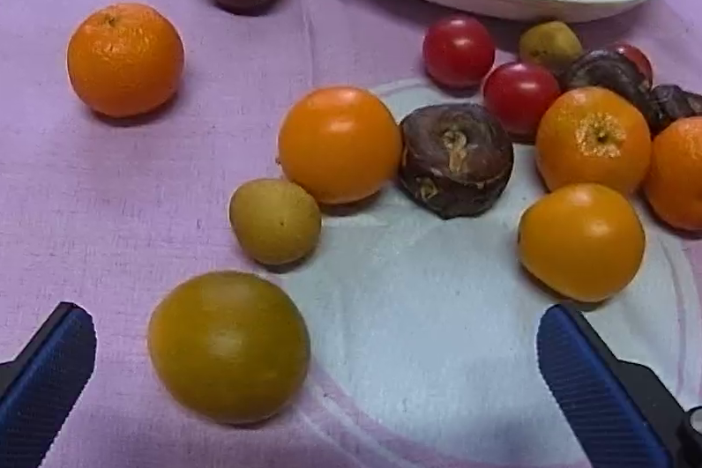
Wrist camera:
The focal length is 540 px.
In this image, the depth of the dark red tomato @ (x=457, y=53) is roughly 0.207 m.
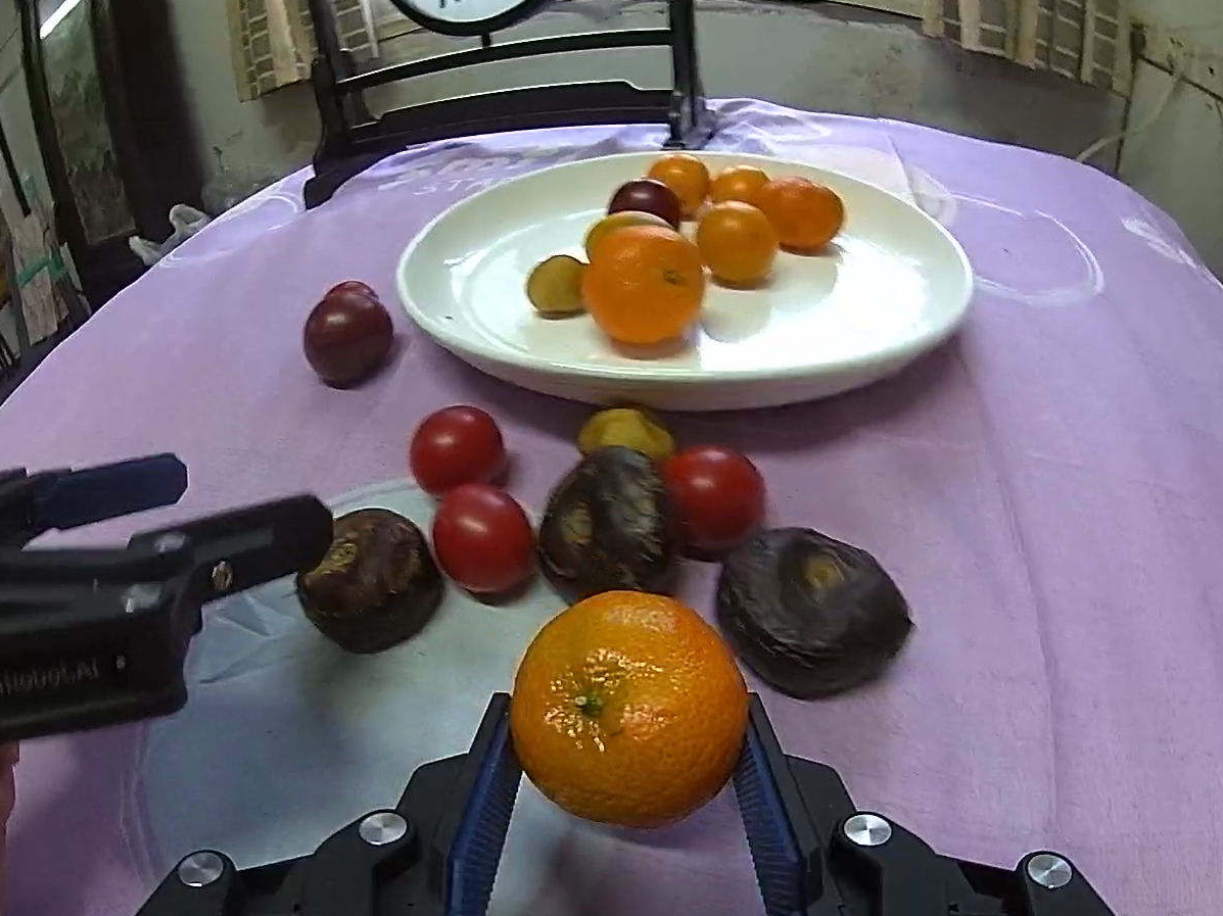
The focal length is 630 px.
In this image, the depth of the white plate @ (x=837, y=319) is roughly 0.240 m.
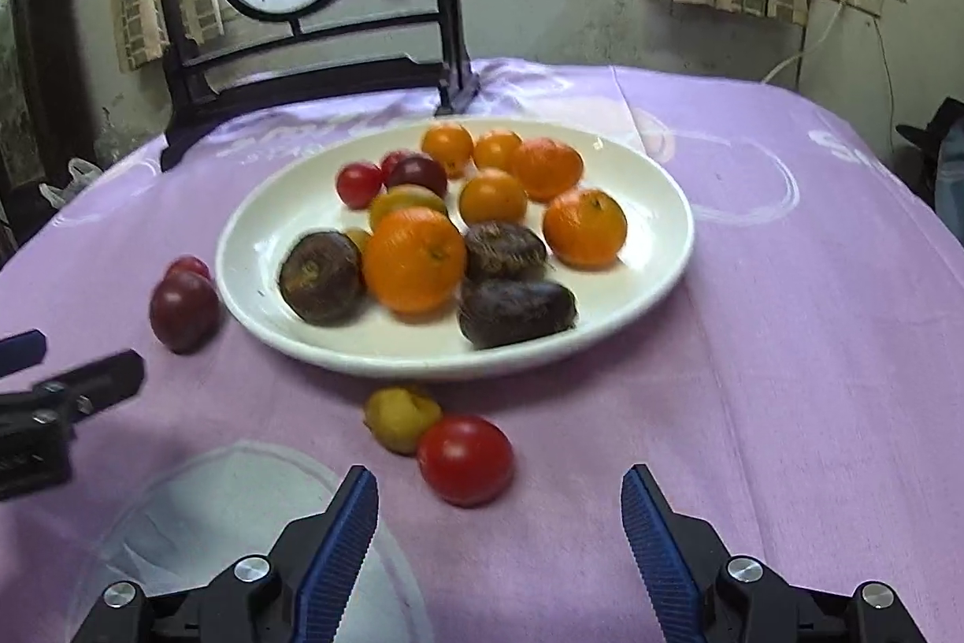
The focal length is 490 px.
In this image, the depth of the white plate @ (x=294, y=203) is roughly 0.285 m.
